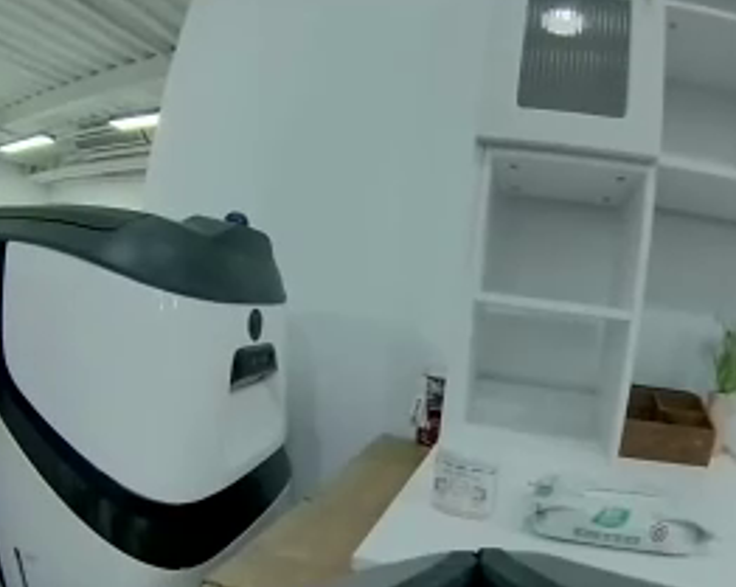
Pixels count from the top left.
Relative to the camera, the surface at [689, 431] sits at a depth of 55.3 cm.
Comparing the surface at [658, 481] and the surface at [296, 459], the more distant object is the surface at [296, 459].
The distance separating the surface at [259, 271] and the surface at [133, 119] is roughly 342.5 cm.
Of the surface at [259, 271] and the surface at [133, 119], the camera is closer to the surface at [259, 271].
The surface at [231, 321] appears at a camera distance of 65.6 cm.
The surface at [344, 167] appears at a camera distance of 102.0 cm.
